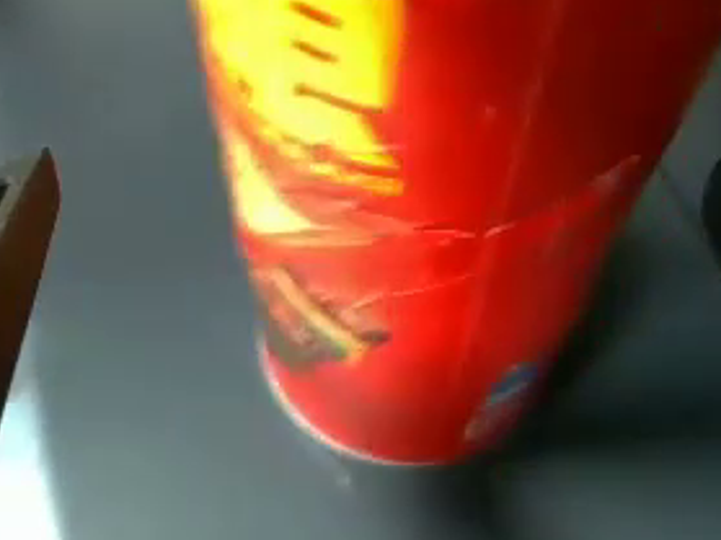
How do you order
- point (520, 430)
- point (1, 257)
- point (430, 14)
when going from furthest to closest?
point (520, 430) → point (1, 257) → point (430, 14)

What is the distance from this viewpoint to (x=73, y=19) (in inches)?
10.30

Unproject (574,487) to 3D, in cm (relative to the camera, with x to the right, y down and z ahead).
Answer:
(4.7, 4.8, 19.4)

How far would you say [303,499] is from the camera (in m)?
0.195

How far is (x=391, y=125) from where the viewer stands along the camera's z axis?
0.087 m

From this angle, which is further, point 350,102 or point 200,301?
point 200,301

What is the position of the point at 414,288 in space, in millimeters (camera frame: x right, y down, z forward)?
(7, 2, 116)

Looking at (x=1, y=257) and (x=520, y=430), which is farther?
(x=520, y=430)

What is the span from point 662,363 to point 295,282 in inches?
4.50

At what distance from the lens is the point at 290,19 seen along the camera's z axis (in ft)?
0.256

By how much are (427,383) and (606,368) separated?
74 millimetres

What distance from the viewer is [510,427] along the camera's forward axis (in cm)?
18.9

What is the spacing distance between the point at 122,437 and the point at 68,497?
0.058 ft

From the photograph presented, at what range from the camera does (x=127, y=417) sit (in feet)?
0.671

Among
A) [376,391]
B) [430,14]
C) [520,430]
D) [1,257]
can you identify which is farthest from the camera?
[520,430]

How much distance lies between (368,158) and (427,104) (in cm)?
1.2

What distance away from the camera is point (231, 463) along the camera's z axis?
200mm

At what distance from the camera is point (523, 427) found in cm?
20.0

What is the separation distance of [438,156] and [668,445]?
133mm

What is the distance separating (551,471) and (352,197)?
118 millimetres

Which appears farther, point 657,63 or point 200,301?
point 200,301

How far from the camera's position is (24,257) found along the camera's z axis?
0.356 feet

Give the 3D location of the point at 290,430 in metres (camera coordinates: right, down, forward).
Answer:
(-0.017, 0.038, 0.203)
